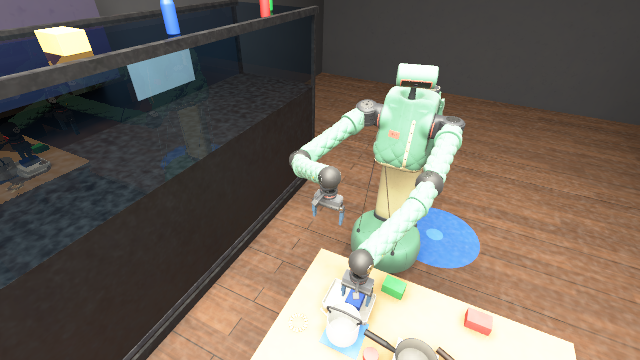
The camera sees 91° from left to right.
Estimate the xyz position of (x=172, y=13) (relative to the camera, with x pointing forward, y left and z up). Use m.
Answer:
(1.542, 0.724, 0.818)

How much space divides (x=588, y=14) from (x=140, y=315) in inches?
238.19

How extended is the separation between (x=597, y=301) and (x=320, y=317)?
219.8 cm

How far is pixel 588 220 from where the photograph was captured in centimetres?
287.6

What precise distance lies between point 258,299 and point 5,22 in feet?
7.334

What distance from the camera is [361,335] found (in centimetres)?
112.8

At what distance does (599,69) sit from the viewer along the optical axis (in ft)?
14.749

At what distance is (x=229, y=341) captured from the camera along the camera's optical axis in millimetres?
1899

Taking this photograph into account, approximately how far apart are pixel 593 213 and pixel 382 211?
2.157 meters

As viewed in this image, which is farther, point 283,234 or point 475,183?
point 475,183

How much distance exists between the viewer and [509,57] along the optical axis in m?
4.886

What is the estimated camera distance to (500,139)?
13.623 ft

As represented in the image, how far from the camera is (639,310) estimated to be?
2135 mm

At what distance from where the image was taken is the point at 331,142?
67.84 inches

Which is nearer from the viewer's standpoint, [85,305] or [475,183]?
[85,305]

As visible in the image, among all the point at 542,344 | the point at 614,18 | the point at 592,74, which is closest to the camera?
the point at 542,344

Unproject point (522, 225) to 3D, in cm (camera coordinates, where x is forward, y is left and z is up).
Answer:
(280.0, -180.6, -40.6)

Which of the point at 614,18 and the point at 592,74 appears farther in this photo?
the point at 592,74

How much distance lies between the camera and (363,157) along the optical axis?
12.120 feet

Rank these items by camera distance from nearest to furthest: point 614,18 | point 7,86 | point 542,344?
point 7,86, point 542,344, point 614,18

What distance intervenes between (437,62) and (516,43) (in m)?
1.146

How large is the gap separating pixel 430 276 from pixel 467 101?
392.5 centimetres

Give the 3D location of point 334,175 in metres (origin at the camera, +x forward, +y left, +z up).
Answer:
(1.172, -0.054, 0.017)
